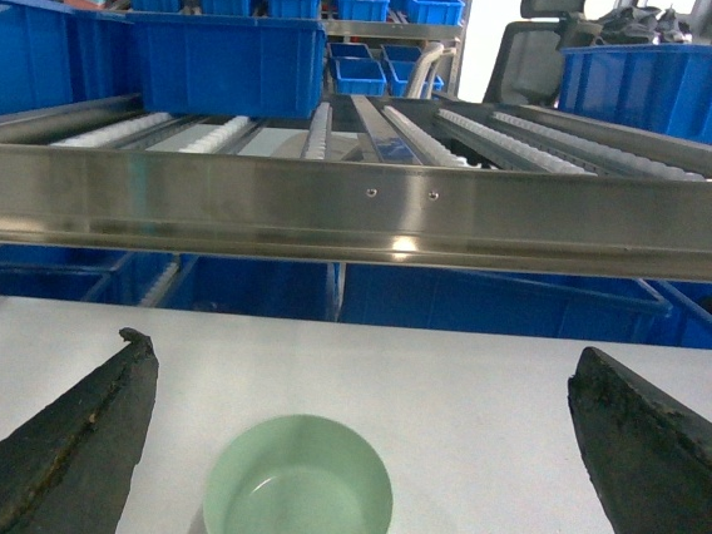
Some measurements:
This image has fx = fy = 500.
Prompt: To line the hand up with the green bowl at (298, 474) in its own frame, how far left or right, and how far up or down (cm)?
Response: Left: 2.9 centimetres / down: 27.3 centimetres.

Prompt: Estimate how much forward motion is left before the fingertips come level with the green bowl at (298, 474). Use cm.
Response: 16.4 centimetres.

